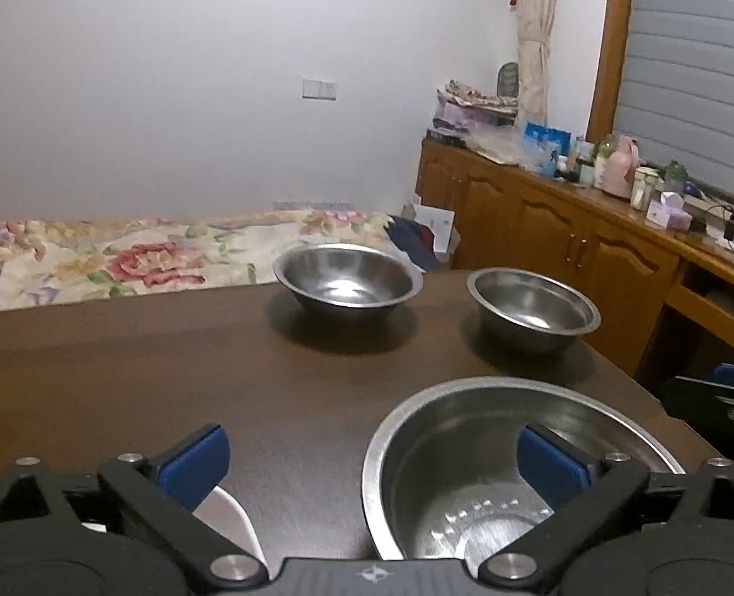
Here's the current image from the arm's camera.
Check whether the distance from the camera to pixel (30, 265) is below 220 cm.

Yes

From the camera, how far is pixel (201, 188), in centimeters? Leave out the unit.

203.7

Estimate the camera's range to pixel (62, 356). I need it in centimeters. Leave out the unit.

30.7

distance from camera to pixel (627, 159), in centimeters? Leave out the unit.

146.7

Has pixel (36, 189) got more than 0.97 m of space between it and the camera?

Yes

